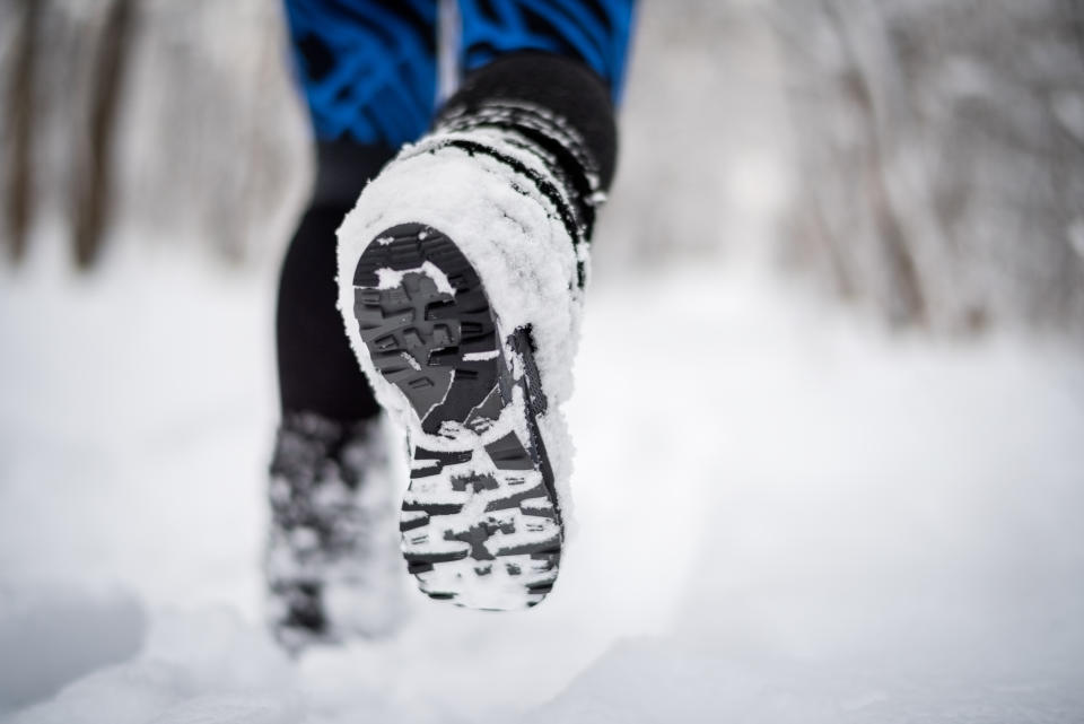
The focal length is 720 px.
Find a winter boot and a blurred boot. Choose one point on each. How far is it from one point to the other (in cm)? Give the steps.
Winter boot: at (474, 339), depth ≈ 47.8 cm
Blurred boot: at (332, 533), depth ≈ 70.3 cm
Difference in the image plane ≈ 24.4 cm
Depth difference = 70.3 - 47.8 = 22.5 cm
Distance = sqrt(difference in the image plane^2 + depth difference^2) = sqrt(24.4^2 + 22.5^2) = 33.2 cm
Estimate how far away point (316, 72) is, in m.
0.78
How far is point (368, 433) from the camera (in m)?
0.73
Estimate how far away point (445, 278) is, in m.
0.46
